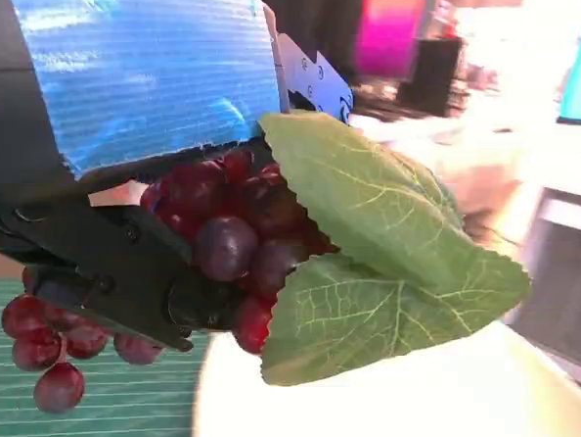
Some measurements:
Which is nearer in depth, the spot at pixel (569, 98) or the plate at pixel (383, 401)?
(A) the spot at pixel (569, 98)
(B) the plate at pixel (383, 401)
(B)
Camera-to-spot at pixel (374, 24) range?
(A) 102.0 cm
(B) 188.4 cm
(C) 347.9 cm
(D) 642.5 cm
(B)
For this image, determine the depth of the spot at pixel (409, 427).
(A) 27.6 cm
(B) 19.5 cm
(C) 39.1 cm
(A)
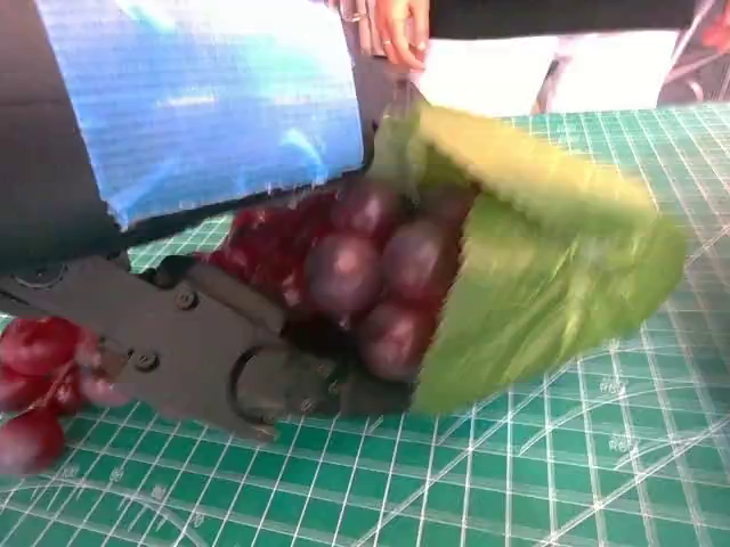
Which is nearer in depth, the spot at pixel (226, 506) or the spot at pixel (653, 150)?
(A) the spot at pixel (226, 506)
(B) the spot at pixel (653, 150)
(A)
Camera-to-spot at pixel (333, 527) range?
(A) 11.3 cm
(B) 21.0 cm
(A)
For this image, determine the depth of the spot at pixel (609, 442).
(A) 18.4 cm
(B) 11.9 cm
(B)
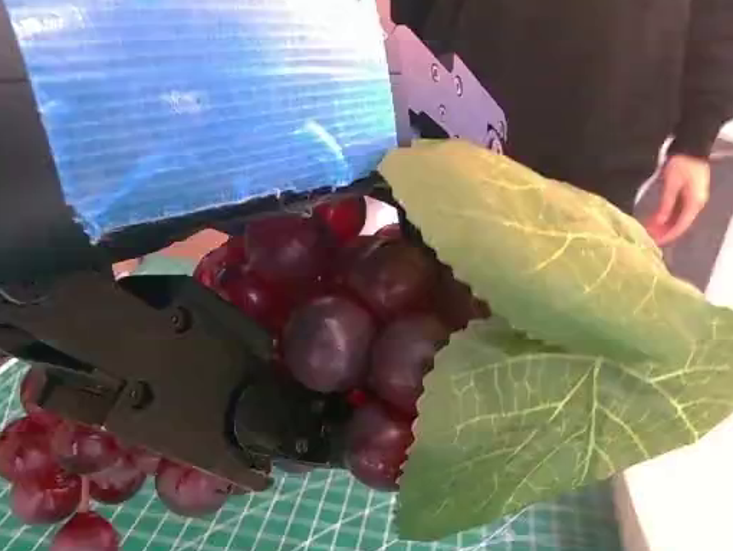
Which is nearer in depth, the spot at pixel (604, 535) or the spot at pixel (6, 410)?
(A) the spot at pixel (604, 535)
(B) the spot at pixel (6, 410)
(A)
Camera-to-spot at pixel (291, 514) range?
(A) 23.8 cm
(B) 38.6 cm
(A)
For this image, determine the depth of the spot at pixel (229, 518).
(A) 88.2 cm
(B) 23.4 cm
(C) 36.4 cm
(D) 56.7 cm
(B)
